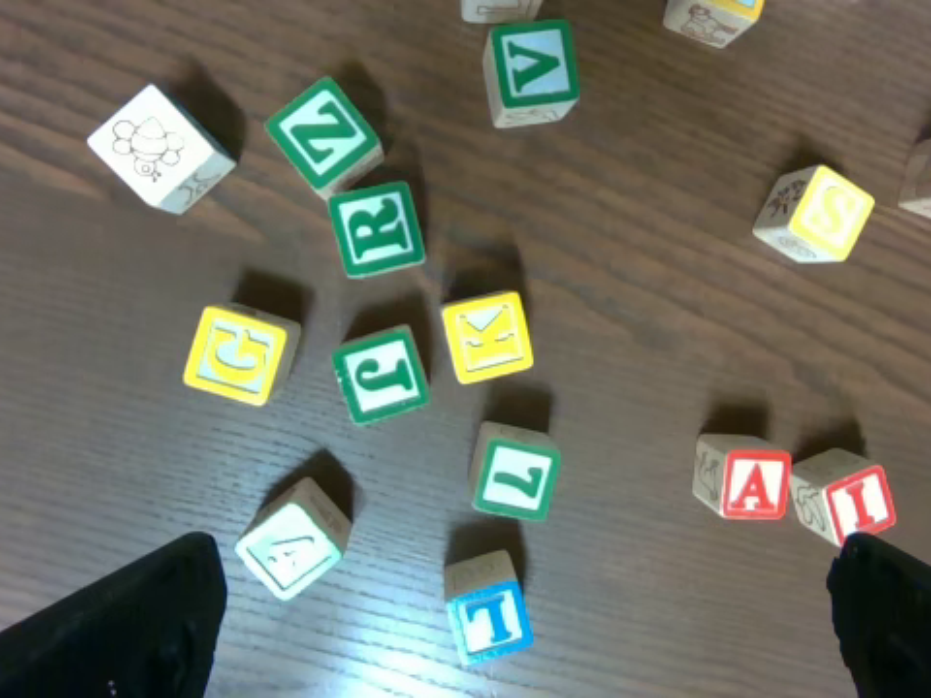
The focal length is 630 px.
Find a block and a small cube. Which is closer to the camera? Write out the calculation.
Block: pixel (154, 144), depth ≈ 21.4 cm
Small cube: pixel (295, 539), depth ≈ 23.6 cm
Comparison: 21.4 < 23.6
Closer to the camera: block
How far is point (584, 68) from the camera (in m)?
0.264
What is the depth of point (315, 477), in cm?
26.5
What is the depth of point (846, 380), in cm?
29.8
